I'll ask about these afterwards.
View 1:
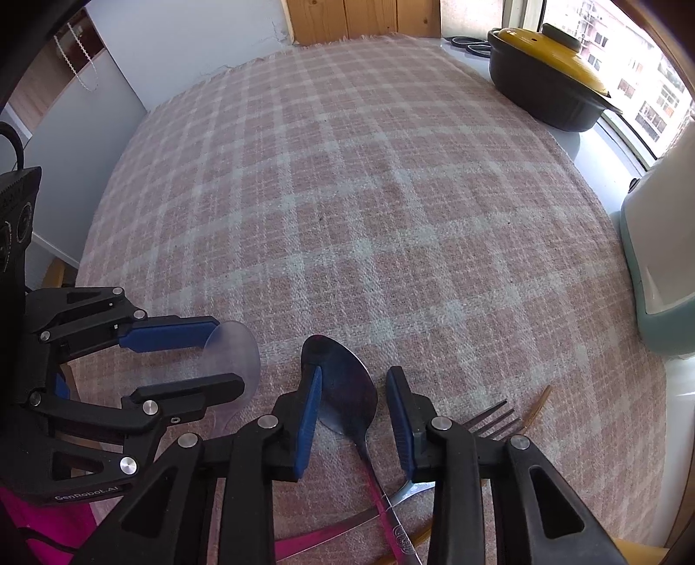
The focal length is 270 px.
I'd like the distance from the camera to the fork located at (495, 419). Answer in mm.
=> 112
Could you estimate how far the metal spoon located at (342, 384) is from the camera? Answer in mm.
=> 119
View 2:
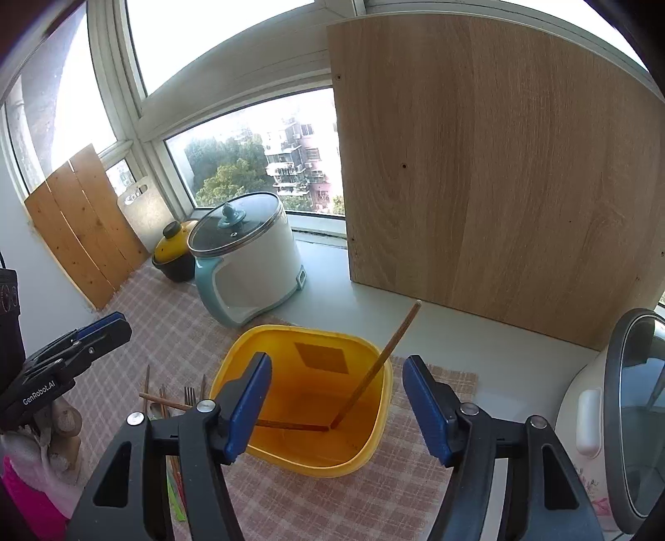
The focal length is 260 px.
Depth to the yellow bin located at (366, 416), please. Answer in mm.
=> 280
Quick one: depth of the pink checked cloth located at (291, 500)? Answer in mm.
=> 223
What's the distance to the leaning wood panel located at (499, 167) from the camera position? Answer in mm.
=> 219
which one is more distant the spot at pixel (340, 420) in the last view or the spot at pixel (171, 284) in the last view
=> spot at pixel (171, 284) in the last view
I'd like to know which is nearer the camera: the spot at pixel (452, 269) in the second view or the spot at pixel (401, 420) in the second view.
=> spot at pixel (401, 420) in the second view
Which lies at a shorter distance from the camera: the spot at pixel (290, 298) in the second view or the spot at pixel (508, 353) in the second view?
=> spot at pixel (508, 353) in the second view
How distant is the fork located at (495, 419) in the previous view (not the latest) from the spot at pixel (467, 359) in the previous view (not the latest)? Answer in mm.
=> 36
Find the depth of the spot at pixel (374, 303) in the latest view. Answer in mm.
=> 408
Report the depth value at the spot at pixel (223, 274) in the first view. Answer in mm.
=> 154
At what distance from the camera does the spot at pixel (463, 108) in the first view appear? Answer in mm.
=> 190
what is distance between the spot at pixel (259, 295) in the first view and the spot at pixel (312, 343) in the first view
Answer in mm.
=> 45
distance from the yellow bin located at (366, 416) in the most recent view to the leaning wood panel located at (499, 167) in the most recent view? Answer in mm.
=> 332
